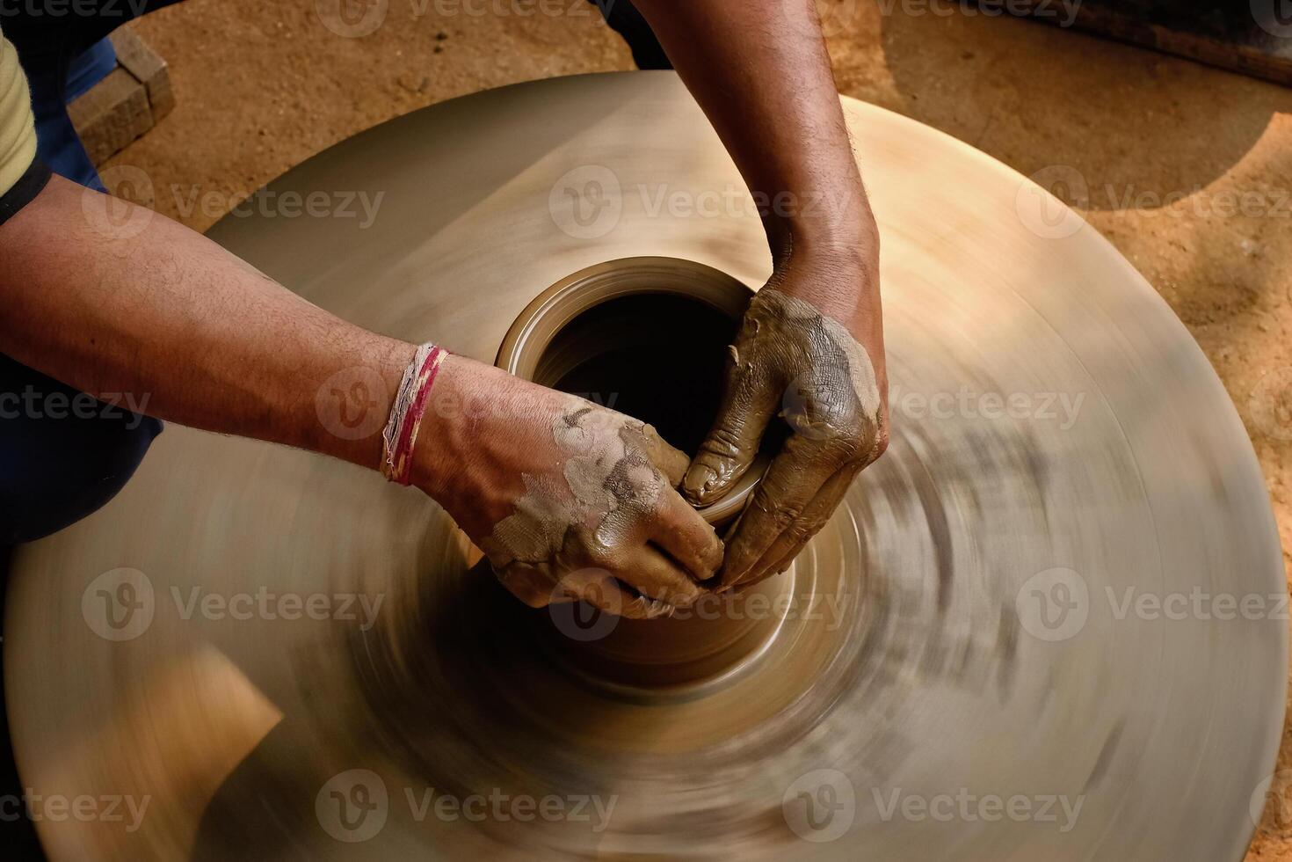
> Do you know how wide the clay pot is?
My estimate is 13.7 cm.
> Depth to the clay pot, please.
It's 84.5 cm away.
